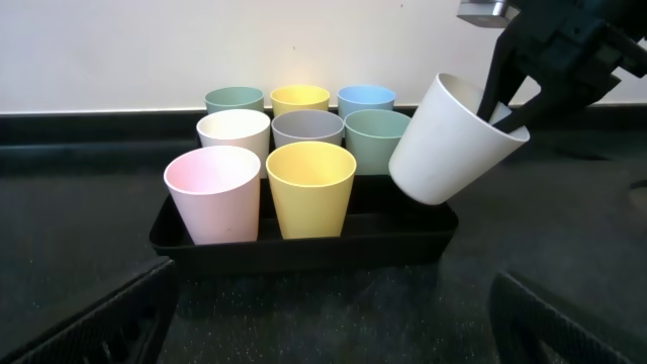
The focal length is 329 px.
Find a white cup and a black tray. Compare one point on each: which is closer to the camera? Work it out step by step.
White cup: pixel (445, 142), depth ≈ 22.2 cm
Black tray: pixel (304, 254), depth ≈ 27.8 cm
Depths: 22.2 < 27.8
Answer: white cup
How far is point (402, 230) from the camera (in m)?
0.34
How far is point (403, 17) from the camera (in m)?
0.45
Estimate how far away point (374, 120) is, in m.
0.39
